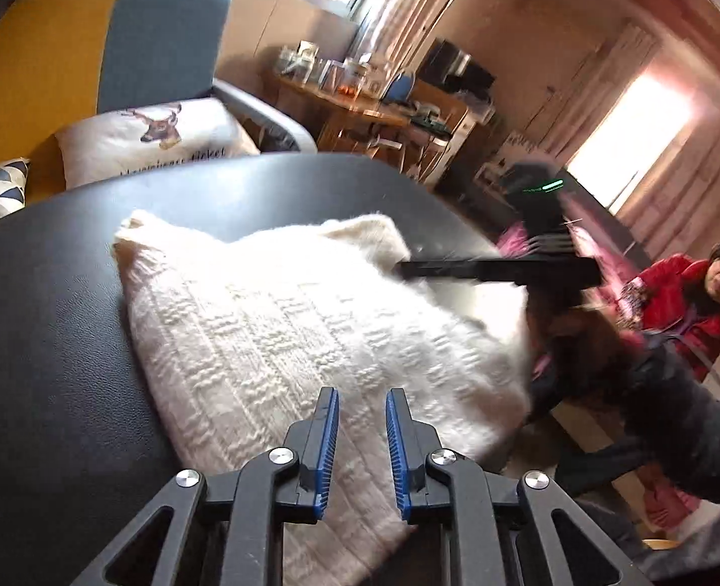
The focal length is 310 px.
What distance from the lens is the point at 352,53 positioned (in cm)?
121.7

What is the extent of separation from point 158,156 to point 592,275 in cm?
74.8

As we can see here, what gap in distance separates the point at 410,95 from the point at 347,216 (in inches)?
73.29

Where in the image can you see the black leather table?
(50, 313)

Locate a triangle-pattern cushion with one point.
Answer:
[0,187]

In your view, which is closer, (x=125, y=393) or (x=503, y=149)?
(x=125, y=393)

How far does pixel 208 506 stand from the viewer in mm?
57

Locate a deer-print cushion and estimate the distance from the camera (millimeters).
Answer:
(161, 135), 522 millimeters

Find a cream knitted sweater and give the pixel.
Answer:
(287, 333)

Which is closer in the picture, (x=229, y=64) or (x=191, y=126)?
(x=191, y=126)

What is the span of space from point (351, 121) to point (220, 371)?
1.275m

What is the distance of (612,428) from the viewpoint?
0.859 metres

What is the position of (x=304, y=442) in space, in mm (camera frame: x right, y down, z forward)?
(-16, 44, 83)

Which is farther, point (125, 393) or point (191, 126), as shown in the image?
point (191, 126)

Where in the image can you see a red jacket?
(684, 303)

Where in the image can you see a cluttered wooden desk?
[362, 107]

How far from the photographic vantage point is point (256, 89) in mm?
1072

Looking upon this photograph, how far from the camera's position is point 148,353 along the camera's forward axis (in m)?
0.140

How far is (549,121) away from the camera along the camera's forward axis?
200.0 centimetres

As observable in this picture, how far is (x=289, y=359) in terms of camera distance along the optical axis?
0.508 ft

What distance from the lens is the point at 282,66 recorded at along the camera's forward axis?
38.91 inches

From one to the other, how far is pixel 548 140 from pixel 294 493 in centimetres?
293.2

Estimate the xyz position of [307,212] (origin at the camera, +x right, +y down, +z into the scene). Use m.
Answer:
(-0.069, -0.108, 0.403)
